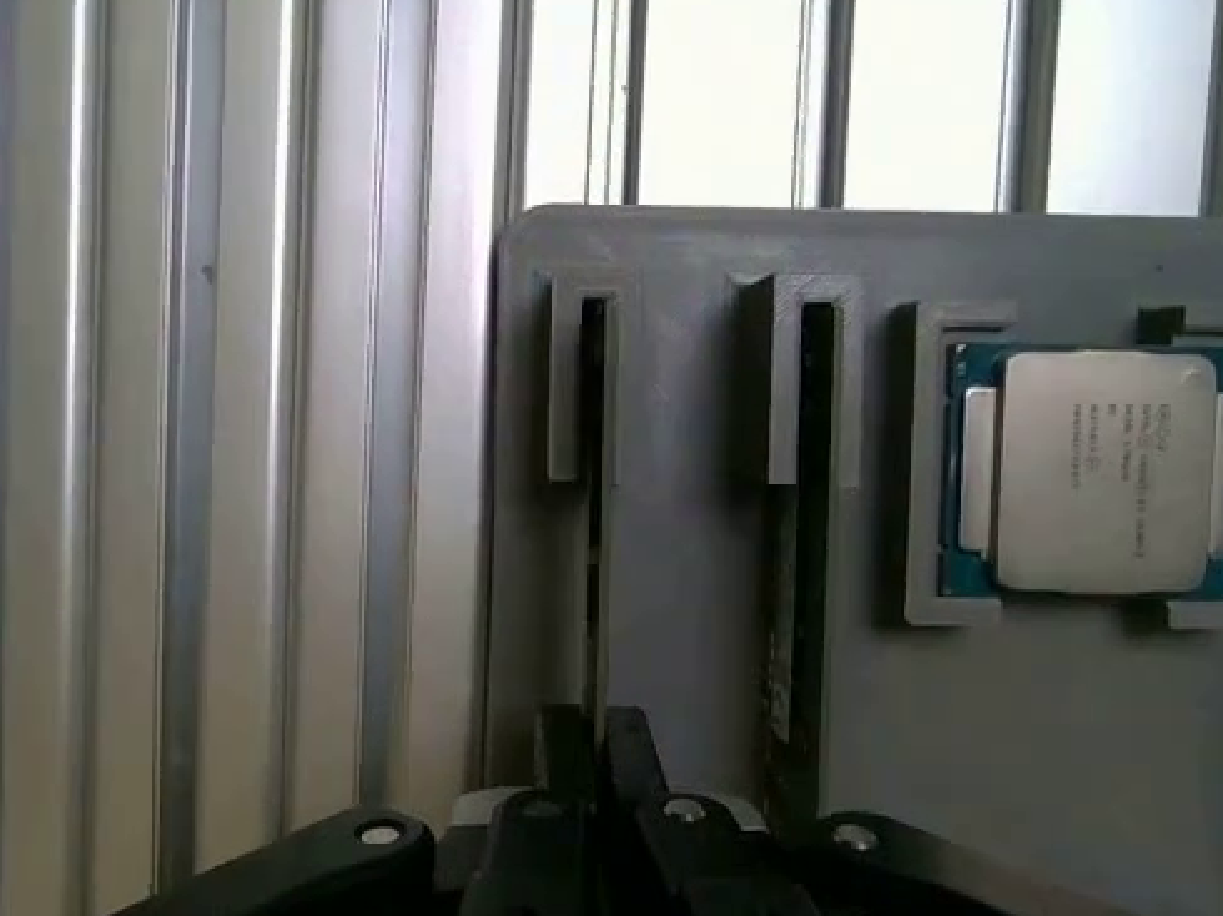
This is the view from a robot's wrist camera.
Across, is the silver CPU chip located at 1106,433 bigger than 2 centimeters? Yes.
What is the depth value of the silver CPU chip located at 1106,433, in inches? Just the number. 6.6
